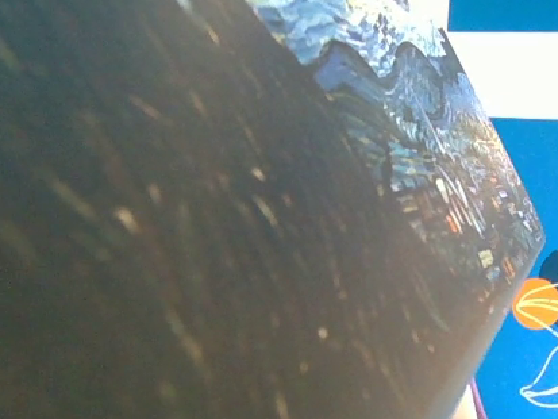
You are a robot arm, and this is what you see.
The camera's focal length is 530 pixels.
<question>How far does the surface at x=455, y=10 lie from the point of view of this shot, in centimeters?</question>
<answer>69.6 centimeters</answer>
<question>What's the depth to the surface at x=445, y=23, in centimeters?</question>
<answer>69.9 centimeters</answer>
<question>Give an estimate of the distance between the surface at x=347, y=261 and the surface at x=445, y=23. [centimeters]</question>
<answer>71.5 centimeters</answer>
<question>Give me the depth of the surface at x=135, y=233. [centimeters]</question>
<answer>4.8 centimeters</answer>
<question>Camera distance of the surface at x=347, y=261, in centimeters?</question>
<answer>6.3 centimeters</answer>
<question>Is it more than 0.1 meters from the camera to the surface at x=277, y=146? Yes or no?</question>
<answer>No</answer>
